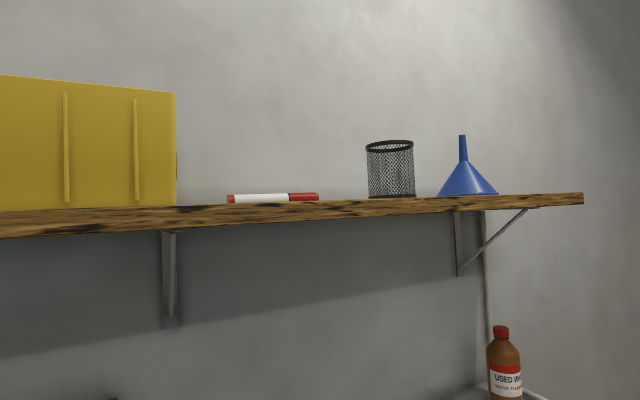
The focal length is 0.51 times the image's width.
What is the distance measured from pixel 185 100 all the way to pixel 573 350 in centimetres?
120.7

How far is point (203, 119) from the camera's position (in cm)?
55.2

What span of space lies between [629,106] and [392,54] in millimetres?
1055

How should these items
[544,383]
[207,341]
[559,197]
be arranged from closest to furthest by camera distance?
1. [207,341]
2. [559,197]
3. [544,383]

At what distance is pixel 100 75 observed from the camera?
49.1 cm

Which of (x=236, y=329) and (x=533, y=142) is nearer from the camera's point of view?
(x=236, y=329)

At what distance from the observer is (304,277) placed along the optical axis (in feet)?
2.020

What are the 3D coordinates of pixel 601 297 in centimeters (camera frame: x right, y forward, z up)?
(88.6, 105.0, -30.7)

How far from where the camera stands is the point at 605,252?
107.4 cm

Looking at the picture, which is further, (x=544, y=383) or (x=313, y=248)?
(x=544, y=383)

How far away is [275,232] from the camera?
596mm

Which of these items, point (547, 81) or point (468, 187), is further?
point (547, 81)

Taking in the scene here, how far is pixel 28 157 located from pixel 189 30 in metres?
0.346

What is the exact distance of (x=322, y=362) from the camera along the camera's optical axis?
0.623m

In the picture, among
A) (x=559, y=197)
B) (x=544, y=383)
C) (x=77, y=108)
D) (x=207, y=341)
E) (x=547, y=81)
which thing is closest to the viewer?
(x=77, y=108)

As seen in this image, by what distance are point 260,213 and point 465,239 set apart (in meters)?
0.614

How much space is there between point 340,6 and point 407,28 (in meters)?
0.174

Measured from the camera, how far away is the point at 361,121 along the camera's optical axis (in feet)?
2.259

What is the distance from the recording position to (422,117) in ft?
2.500

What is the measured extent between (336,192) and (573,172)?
82.8cm

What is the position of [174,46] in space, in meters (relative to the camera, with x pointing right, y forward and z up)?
(-0.235, 0.538, 0.247)

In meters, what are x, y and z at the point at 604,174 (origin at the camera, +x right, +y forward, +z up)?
(0.935, 1.096, 0.084)

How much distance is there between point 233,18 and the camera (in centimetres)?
58.2
